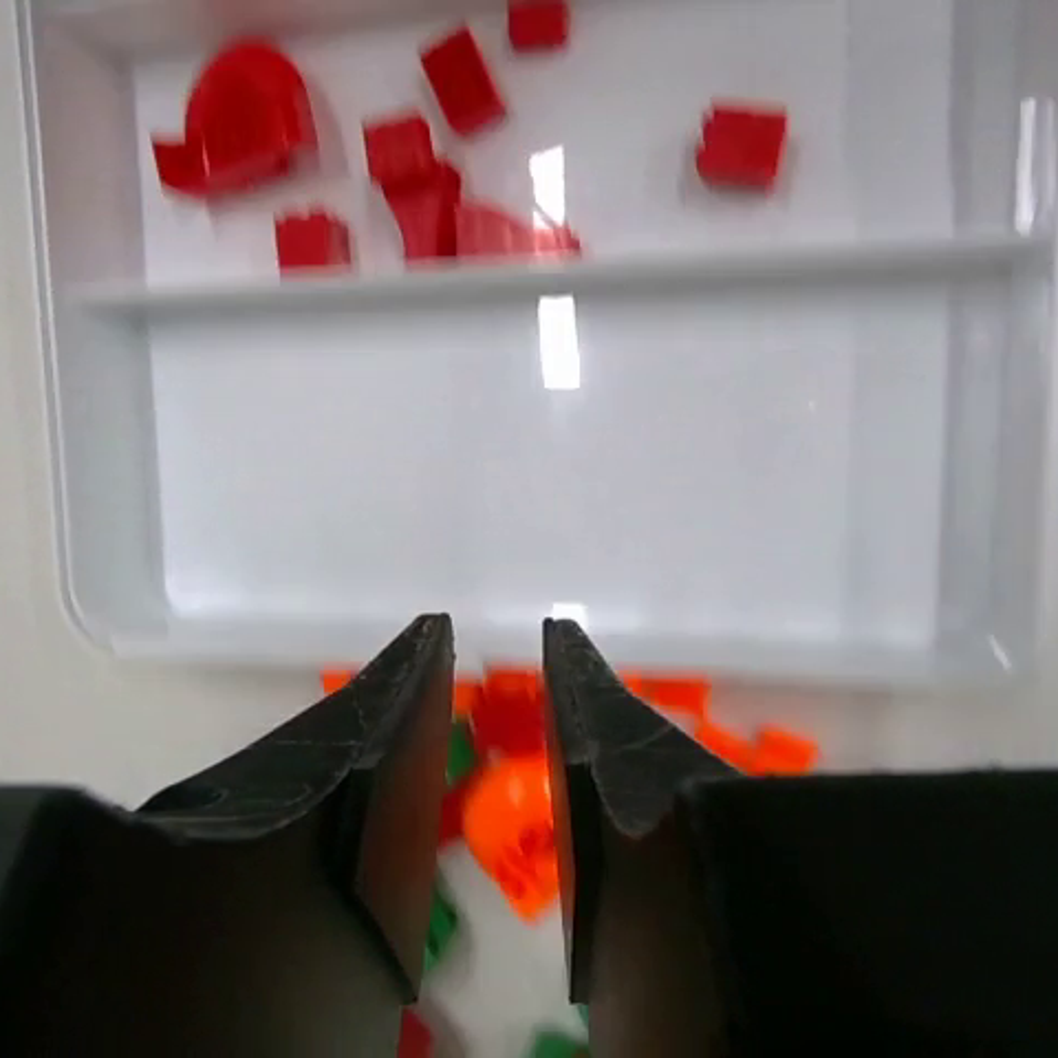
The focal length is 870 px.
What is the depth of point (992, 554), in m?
0.225
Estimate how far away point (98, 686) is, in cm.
31.2
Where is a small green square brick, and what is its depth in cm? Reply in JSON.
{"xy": [446, 926], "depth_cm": 27.2}
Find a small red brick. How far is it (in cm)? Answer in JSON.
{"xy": [466, 93], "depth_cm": 23.7}
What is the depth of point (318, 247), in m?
0.248
